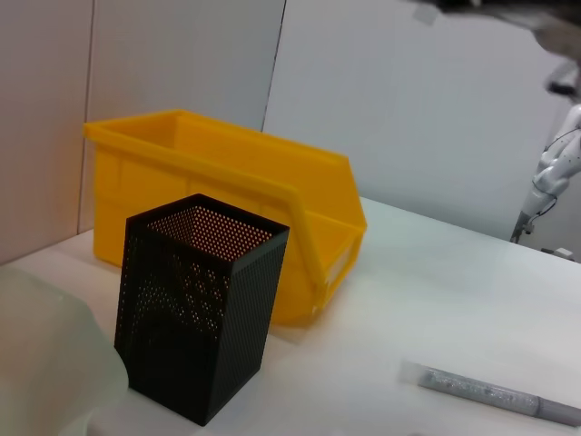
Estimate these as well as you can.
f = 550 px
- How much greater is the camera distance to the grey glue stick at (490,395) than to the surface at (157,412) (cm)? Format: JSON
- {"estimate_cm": 6.7}
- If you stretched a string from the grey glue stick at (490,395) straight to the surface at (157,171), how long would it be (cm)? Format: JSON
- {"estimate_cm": 29.6}
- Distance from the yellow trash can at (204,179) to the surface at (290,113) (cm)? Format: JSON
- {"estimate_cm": 46.6}
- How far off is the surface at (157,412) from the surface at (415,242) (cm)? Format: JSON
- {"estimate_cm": 43.5}
